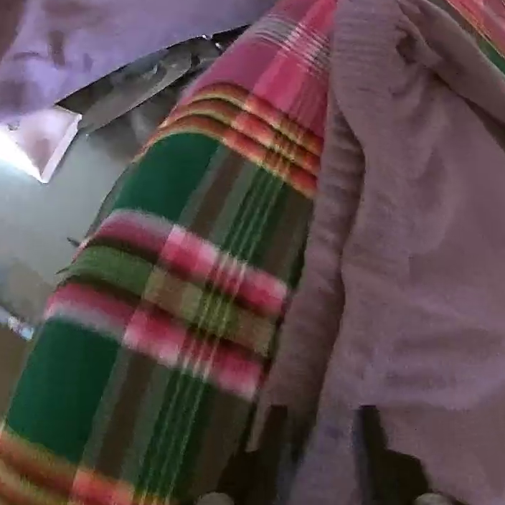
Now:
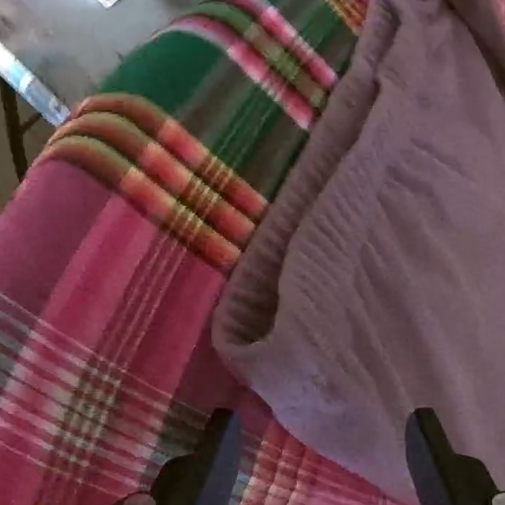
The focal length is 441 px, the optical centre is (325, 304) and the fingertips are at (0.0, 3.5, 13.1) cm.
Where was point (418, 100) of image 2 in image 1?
[403, 270]
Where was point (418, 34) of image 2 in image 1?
[398, 157]
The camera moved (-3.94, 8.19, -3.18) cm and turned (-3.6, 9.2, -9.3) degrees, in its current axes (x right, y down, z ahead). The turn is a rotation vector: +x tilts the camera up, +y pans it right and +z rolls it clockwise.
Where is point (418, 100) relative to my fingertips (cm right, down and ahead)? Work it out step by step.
Match in image 1: (403, 270)
Lens distortion: too large to triangulate
Depth ~ 19.7 cm
Right of the camera ~ 4.6 cm
Down from the camera ~ -10.1 cm
Offset = (right, down, depth) - fingertips = (4.6, -10.1, 19.7) - (0.0, 3.5, 13.1) = (4.6, -13.6, 6.6) cm
Would closing now pinch that exact spot? no
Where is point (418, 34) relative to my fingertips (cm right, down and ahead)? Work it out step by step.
Match in image 1: (398, 157)
Lens distortion: too large to triangulate
Depth ~ 20.1 cm
Right of the camera ~ 5.0 cm
Down from the camera ~ -14.6 cm
Offset = (right, down, depth) - fingertips = (5.0, -14.6, 20.1) - (0.0, 3.5, 13.1) = (5.0, -18.1, 7.0) cm
Would closing now pinch that exact spot? no
